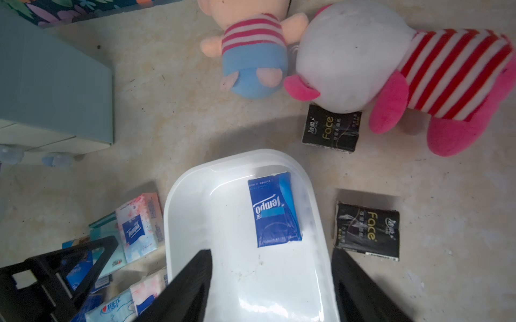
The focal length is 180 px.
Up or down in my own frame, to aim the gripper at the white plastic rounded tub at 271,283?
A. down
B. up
A. down
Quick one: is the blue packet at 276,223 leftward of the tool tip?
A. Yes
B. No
B. No
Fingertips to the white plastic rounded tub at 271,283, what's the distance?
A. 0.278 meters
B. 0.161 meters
B. 0.161 meters
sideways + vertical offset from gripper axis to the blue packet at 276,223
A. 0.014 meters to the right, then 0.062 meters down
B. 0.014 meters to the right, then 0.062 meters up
A. 0.014 meters to the right, then 0.062 meters down
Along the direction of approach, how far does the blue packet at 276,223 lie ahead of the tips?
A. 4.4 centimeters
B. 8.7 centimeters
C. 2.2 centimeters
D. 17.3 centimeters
B. 8.7 centimeters
